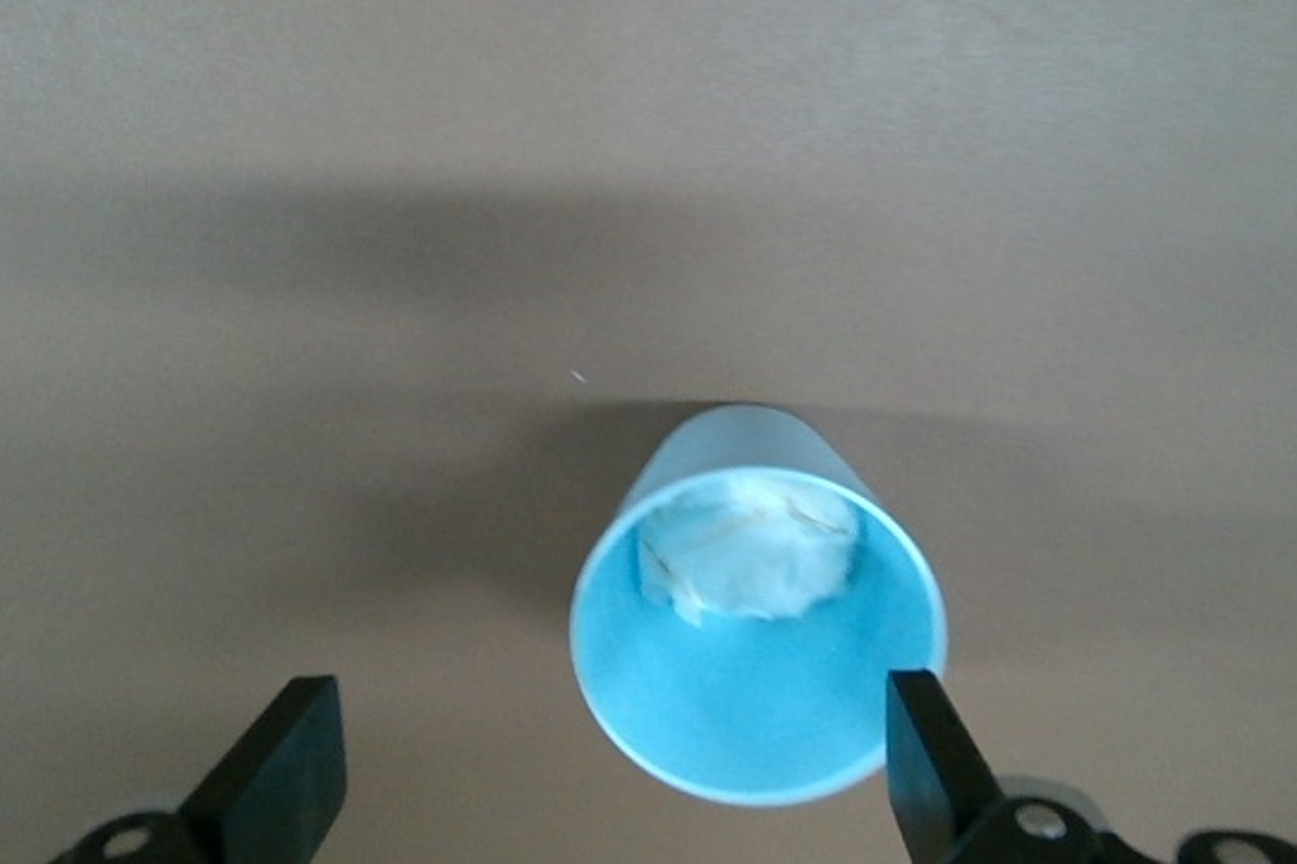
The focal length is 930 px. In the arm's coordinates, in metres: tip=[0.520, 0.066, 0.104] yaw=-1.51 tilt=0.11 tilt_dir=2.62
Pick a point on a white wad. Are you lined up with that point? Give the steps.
White wad: at (747, 549)
Where the gripper would land: (654, 508)
Gap right in the image ≈ 0.025 m
Gap up in the image ≈ -0.011 m
Image right, in the arm's axes = (cos(yaw), sin(yaw)) = (cos(-1.51), sin(-1.51)) = (0.061, -0.998)
Image up, in the arm's axes = (-sin(yaw), cos(yaw)) = (0.998, 0.061)
Move = gap right × image right + gap up × image up = 0.025 × (0.061, -0.998) + (-0.011) × (0.998, 0.061) = (-0.009, -0.026) m
New position = tip + move = (0.520, 0.066) + (-0.009, -0.026) = (0.511, 0.040) m
Distance to move = √((-0.009)² + (-0.026)²) = 0.028 m
Lined up (within 0.02 m)? 0.028 ≥ 0.02, so no
